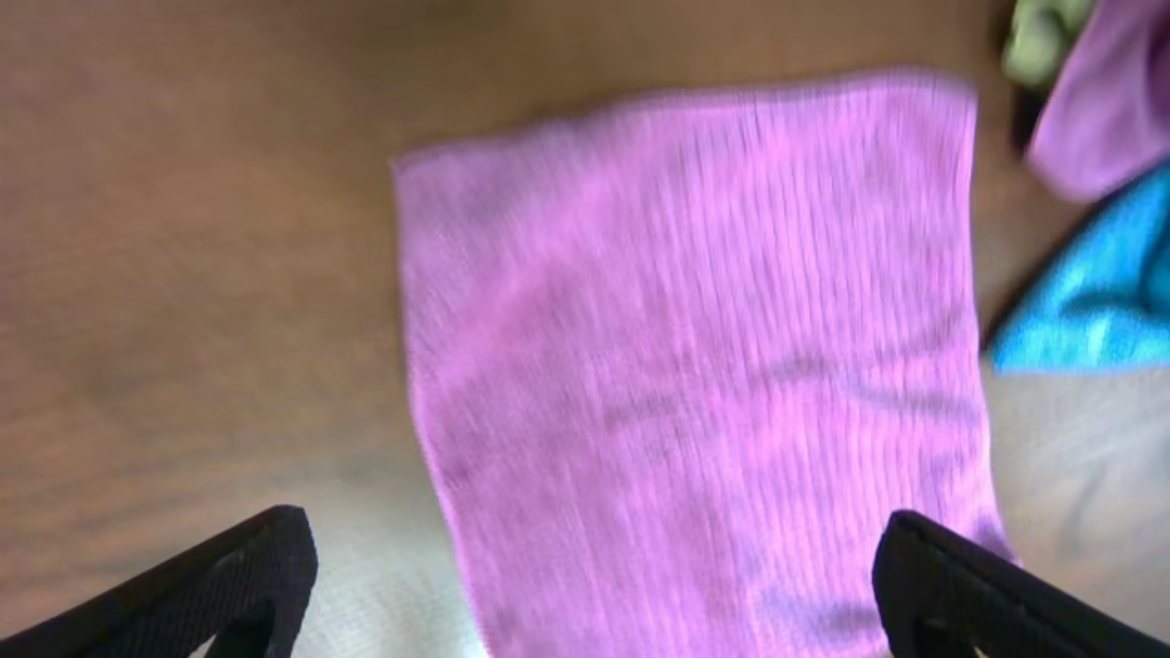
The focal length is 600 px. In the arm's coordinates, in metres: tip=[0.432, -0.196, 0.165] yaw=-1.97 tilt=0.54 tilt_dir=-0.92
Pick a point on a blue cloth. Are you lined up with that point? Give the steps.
Blue cloth: at (1086, 326)
Spot straight below the gripper: (476, 407)
Gap right in the picture ~ 0.321 m
Gap up in the picture ~ 0.038 m
Picture right, in the arm's axes = (cos(yaw), sin(yaw)) = (cos(-1.97), sin(-1.97)) = (-0.389, -0.921)
Picture up, in the arm's axes = (-sin(yaw), cos(yaw)) = (0.921, -0.389)
Move = gap right * picture right + gap up * picture up = 0.321 * (-0.389, -0.921) + 0.038 * (0.921, -0.389) = (-0.090, -0.310) m
Goal = tip + move = (0.432, -0.196) + (-0.090, -0.310) = (0.342, -0.506) m
Distance to move = sqrt((-0.090)**2 + (-0.310)**2) = 0.323 m
Lined up (within 0.02 m)? 0.323 >= 0.02, so no
